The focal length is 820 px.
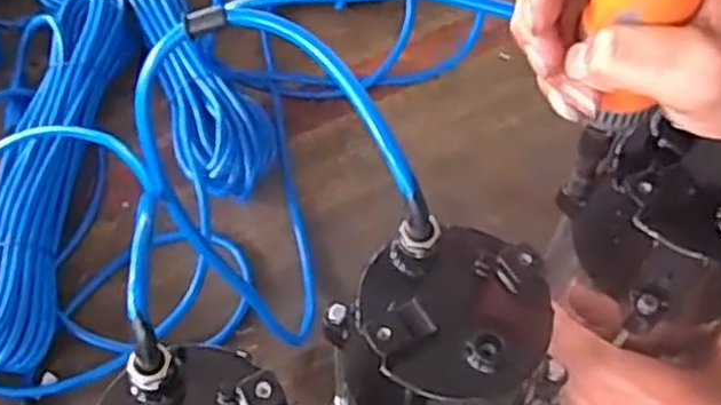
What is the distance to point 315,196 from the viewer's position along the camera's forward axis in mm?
656

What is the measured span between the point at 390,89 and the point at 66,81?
27.5cm

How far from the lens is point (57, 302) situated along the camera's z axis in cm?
59.5

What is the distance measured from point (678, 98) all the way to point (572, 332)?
190mm

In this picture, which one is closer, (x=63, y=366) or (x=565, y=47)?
(x=565, y=47)

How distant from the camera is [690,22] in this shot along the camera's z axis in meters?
0.305

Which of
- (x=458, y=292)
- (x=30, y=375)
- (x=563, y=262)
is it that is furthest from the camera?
(x=30, y=375)

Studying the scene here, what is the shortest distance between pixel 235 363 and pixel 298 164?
0.348m

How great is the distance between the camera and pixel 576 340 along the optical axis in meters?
0.455

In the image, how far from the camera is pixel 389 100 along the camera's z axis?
71.9 cm

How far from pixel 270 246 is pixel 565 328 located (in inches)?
10.18

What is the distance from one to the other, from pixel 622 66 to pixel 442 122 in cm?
40.9

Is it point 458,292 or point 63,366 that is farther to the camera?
point 63,366

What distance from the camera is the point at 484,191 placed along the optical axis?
678 millimetres

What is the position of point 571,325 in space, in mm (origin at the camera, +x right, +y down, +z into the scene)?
(114, 67, 461)

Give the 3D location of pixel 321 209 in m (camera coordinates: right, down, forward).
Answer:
(-0.032, 0.006, 0.648)

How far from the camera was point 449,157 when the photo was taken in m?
0.694

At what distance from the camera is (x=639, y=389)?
448mm

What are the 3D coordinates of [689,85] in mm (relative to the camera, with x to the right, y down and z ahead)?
(113, -40, 297)

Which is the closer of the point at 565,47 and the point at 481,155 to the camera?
the point at 565,47

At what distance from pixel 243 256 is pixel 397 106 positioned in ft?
0.637

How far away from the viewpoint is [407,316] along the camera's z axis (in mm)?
348

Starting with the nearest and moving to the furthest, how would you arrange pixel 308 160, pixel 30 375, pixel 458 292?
pixel 458 292
pixel 30 375
pixel 308 160
